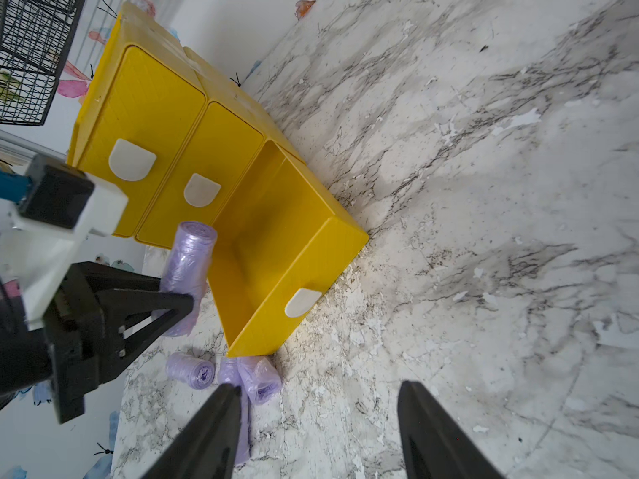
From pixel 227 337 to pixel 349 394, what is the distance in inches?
5.59

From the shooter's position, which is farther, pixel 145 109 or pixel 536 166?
pixel 145 109

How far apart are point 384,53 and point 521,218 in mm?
251

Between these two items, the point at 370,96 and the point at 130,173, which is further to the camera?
the point at 370,96

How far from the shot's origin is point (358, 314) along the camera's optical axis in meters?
0.285

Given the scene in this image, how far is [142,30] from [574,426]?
456 mm

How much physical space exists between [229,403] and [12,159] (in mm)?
921

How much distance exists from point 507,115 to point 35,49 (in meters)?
0.578

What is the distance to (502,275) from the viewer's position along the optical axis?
8.48 inches

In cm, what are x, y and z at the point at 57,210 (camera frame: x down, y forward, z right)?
(-1.5, 15.0, -14.4)

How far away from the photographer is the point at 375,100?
0.342 metres

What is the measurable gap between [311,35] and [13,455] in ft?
2.939

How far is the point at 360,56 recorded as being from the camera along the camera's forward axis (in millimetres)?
379

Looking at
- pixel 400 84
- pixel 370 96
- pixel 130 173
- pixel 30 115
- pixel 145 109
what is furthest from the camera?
pixel 30 115

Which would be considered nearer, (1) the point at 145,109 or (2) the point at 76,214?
(2) the point at 76,214

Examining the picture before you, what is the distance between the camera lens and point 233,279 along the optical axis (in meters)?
0.396

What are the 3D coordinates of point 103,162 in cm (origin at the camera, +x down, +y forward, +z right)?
(-6.9, 26.6, -20.8)

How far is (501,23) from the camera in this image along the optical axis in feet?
0.867

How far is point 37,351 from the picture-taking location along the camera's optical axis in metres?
0.159

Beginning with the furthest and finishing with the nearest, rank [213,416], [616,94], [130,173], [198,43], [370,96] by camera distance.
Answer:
1. [198,43]
2. [370,96]
3. [130,173]
4. [616,94]
5. [213,416]

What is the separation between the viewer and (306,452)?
28.3 centimetres

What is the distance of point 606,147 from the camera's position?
196 mm

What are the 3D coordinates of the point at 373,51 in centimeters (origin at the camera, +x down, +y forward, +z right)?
(-22.5, 36.5, 6.8)
